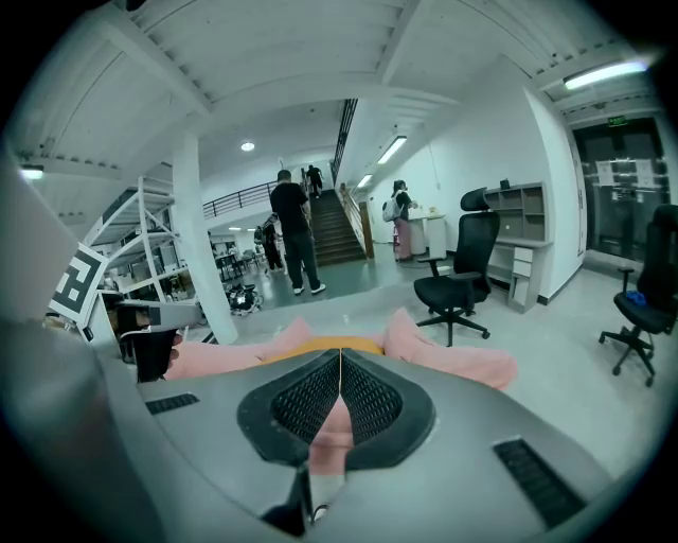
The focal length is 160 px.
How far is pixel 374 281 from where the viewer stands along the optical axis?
2072 millimetres

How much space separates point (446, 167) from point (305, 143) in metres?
6.26

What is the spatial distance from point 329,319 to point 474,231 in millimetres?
1672

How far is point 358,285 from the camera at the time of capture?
2009mm

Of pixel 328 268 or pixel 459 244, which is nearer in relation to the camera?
pixel 459 244

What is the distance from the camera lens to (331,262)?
3.54 m

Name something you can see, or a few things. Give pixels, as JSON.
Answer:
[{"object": "pillow", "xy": [336, 346]}]

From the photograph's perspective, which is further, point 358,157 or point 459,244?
point 358,157

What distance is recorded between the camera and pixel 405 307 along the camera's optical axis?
5.956 ft

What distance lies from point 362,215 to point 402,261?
1.27 metres

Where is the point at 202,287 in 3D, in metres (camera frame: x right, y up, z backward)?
(-1.503, -0.187, -1.431)

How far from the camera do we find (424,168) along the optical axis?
2.64m

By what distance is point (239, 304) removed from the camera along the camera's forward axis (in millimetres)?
1763

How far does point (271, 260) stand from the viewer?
154.61 inches

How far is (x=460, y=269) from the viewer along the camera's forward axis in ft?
3.99

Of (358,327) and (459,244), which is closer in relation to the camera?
(459,244)

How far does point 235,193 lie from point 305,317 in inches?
285.64

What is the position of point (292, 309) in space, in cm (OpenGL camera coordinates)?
(-54.1, -43.4, -175.1)
